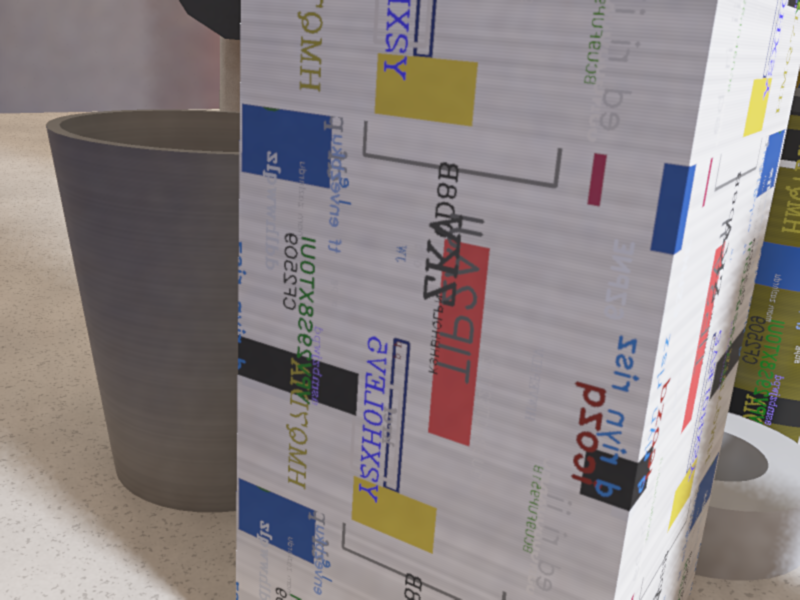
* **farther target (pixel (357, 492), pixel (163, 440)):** Pixel (163, 440).
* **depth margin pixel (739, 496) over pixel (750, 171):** 6.4 centimeters.
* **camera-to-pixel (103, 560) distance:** 19.5 centimeters.
